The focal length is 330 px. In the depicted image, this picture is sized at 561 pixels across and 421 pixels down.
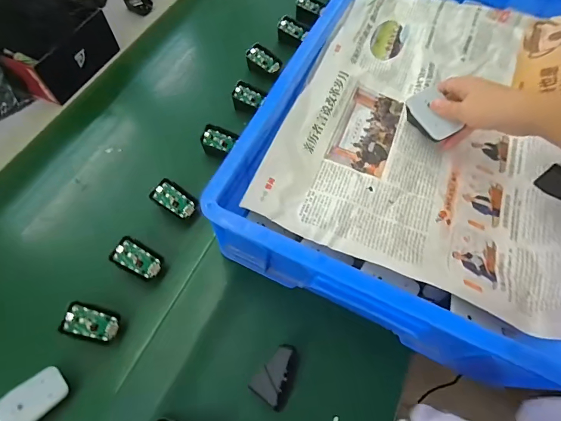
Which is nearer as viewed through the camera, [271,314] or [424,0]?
[271,314]

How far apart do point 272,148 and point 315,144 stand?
6.3 centimetres

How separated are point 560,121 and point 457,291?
18.4 cm

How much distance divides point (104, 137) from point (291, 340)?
53.8 centimetres

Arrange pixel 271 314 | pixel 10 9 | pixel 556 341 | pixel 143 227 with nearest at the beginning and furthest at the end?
pixel 556 341 → pixel 271 314 → pixel 10 9 → pixel 143 227

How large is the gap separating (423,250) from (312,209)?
0.427 ft

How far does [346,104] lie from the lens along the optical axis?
0.479m

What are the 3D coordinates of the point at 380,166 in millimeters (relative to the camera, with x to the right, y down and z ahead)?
(125, -56, 443)

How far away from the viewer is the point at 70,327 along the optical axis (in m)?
0.380

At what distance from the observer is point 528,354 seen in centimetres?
30.6

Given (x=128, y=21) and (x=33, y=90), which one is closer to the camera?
(x=33, y=90)

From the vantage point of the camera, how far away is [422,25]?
0.553 m

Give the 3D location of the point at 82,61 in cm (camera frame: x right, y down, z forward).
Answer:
(-36.2, -27.2, 56.9)

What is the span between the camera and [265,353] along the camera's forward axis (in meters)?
0.425

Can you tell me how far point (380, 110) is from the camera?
487 mm

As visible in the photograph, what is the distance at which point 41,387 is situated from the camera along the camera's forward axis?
34.8 centimetres

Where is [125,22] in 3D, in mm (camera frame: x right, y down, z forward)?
(-331, -399, 672)

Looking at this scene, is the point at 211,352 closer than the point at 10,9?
Yes

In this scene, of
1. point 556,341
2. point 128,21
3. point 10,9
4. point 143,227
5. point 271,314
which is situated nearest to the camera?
point 556,341

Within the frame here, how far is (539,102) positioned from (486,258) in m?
0.169

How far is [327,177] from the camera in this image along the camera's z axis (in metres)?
0.428

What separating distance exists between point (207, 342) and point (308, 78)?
0.381 metres

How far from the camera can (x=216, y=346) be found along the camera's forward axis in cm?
41.3
